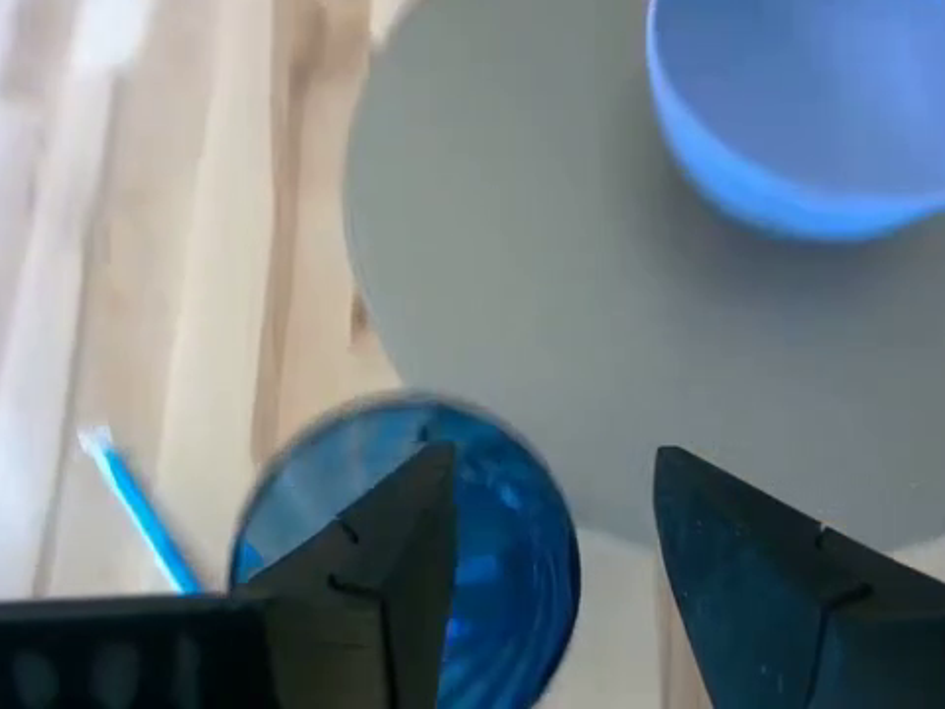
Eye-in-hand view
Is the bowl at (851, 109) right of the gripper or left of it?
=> right
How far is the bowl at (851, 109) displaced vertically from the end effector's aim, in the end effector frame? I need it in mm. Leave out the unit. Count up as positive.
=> 65
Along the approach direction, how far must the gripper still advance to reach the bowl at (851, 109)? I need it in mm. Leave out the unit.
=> 214
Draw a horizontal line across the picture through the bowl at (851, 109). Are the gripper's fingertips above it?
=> no
